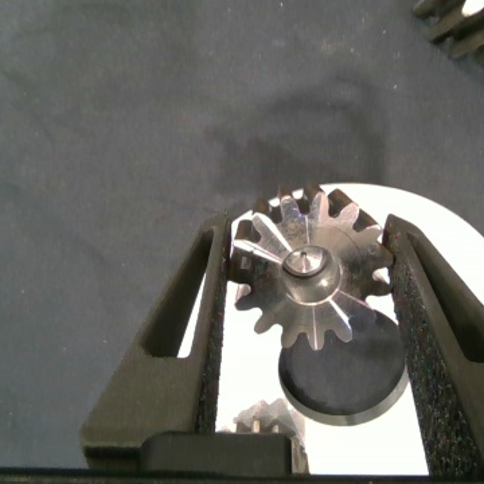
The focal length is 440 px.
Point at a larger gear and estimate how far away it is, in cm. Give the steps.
Location: (311, 254)
Opposite edges: (308, 340), (314, 186)
Apparent size = √((314 − 308)² + (340 − 186)²) = 154 px
Physical size ≈ 4.1 cm
Distance from the camera = focal length × physical size ÷ apparent size = 440 × 4.1 ÷ 154 = 11.7 cm
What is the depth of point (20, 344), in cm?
17.0
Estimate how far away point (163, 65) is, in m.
0.150
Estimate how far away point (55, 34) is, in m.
0.148
